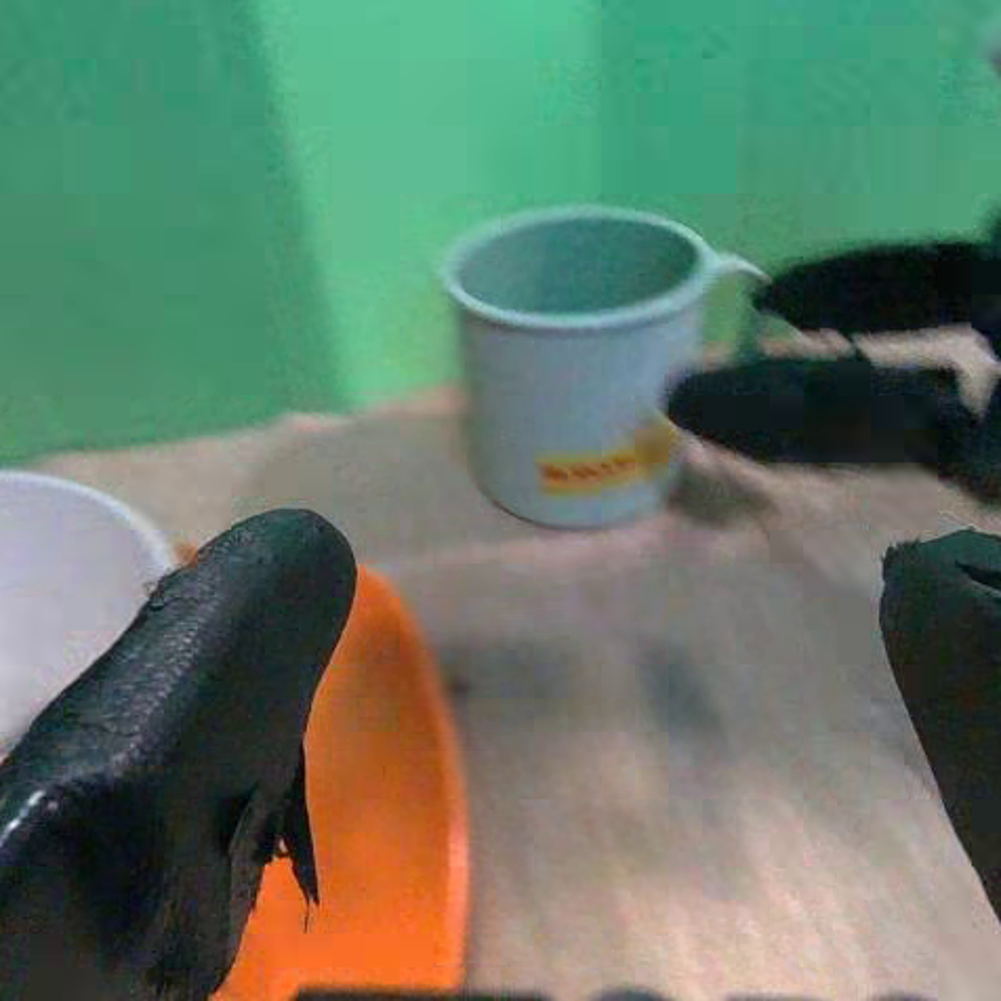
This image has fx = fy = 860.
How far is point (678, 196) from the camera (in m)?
0.323
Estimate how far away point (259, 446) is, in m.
0.339
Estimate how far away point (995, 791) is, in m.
0.078
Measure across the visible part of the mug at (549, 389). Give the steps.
Actual size ≈ 11.0 cm
Opposite edges: (500, 505), (627, 209)
Apparent size = sqrt((627 - 500)^2 + (505 - 209)^2) = 322 px
